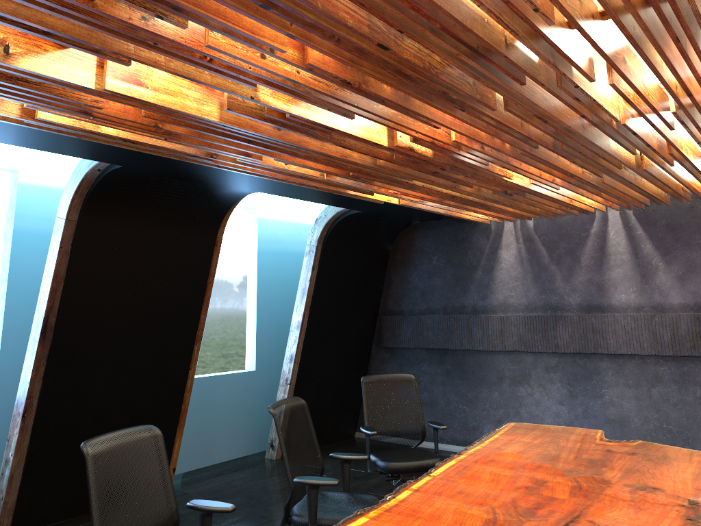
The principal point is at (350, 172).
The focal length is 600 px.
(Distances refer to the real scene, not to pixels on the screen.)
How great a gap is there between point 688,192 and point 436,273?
3379 mm

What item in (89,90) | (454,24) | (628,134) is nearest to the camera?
(454,24)

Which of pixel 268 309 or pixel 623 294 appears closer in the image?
pixel 623 294

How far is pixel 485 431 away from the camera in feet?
25.2

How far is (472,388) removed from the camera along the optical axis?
7.86 meters

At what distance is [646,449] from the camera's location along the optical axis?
4.35 m

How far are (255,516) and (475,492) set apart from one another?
2940 mm

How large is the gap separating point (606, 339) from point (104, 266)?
551cm

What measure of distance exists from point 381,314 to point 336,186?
412 cm

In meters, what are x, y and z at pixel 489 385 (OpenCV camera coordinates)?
(1.79, 2.73, 7.73)

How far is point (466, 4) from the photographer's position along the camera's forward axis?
7.73 ft

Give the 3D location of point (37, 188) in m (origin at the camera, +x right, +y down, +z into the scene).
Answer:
(-3.24, 0.16, 6.23)

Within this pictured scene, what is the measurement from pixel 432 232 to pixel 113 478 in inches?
240

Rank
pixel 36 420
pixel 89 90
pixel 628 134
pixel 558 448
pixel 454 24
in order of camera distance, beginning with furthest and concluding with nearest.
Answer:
pixel 36 420 > pixel 558 448 > pixel 628 134 > pixel 89 90 > pixel 454 24

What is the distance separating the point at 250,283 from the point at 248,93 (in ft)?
19.2

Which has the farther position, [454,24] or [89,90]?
[89,90]

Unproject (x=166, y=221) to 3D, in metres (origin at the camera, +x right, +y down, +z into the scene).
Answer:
(-1.82, 0.48, 5.94)

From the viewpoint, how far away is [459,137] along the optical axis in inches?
158

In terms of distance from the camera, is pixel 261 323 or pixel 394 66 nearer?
pixel 394 66

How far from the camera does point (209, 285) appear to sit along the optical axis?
649cm

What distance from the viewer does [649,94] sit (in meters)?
3.29

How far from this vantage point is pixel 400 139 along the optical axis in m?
4.06

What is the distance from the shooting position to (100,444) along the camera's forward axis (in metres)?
3.08
